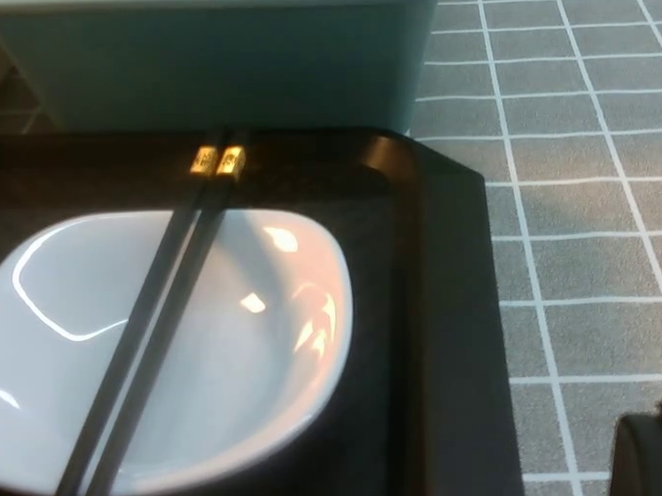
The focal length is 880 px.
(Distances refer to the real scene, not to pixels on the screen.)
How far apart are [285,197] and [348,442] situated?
0.140m

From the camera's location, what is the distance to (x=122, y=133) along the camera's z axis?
1.418 feet

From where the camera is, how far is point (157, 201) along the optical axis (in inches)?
15.86

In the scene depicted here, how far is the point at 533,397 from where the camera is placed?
30.7 cm

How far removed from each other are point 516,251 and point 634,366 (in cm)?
7.5

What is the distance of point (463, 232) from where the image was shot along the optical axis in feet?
1.060

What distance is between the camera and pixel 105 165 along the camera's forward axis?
16.76 inches

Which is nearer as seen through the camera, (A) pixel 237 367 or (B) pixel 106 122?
(A) pixel 237 367

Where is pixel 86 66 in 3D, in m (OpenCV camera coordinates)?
(-0.106, -0.079, 0.399)

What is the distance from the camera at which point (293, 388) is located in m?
0.284

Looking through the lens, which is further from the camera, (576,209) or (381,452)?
(576,209)

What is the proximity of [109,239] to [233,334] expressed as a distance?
0.060 metres

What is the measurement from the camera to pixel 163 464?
0.928 feet

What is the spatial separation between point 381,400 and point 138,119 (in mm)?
202

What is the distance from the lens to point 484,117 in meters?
0.451

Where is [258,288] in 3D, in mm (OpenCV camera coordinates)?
(-26, 15, 325)

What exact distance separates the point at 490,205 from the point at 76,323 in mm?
182

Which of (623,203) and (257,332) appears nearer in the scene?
(257,332)

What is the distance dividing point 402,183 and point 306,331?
0.346ft

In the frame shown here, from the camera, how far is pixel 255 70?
394 mm

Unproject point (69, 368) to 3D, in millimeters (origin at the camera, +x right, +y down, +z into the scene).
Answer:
(-88, 41, 312)
